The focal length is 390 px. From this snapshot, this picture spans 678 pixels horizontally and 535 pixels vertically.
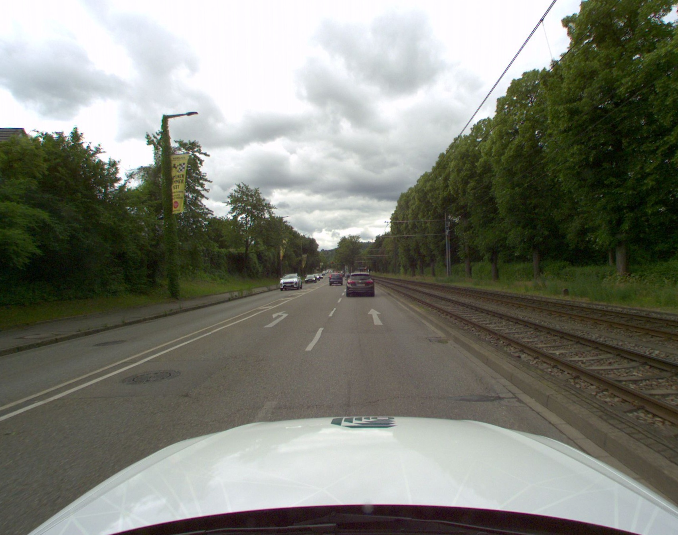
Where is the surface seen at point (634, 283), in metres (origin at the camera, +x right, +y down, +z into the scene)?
(11.94, 0.64, 14.98)

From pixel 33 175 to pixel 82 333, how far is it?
282 inches

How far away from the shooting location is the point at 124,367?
6.85 m

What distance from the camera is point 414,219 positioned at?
57.7m

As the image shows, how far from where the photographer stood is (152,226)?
1861 cm

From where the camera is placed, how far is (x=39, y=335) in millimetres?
11021

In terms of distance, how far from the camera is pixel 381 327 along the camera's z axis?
10.6 meters

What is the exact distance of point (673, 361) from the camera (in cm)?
562

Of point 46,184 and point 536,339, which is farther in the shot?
point 46,184

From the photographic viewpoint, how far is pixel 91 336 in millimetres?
11565

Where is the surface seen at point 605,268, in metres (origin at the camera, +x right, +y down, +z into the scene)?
(14.78, 0.04, 20.69)

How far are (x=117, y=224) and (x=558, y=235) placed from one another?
86.6 ft

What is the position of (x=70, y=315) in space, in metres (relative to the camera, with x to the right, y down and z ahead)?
(-9.92, 1.79, 14.88)

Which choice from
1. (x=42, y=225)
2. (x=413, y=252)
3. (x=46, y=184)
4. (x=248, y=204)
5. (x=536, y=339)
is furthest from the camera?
(x=413, y=252)

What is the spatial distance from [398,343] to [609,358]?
12.8 feet

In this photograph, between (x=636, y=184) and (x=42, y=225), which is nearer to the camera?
(x=42, y=225)

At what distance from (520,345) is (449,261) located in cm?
3955

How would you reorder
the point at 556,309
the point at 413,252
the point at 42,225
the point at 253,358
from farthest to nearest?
the point at 413,252
the point at 42,225
the point at 556,309
the point at 253,358

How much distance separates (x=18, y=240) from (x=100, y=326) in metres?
3.32

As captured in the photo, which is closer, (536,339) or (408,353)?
(408,353)

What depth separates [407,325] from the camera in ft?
35.6

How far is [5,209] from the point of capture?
1165 centimetres

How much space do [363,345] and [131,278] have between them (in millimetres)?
18775
